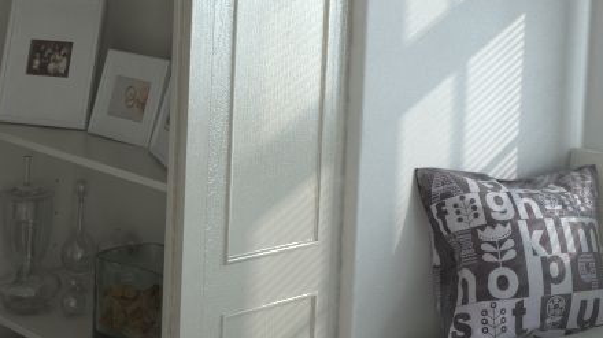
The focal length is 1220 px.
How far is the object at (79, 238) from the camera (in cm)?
287.5
